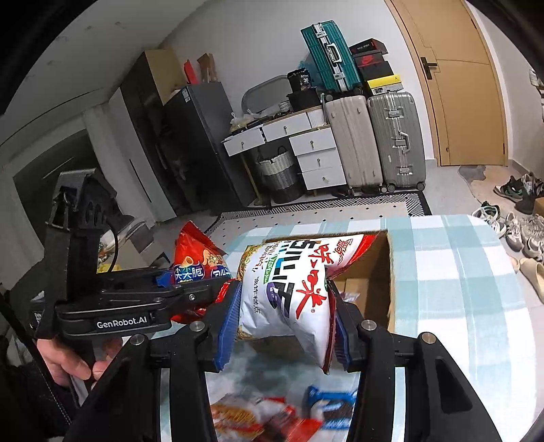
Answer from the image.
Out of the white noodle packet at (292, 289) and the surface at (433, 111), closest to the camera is the white noodle packet at (292, 289).
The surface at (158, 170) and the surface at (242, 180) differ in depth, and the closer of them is the surface at (242, 180).
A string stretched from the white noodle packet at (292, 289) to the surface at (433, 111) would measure 2.15 m.
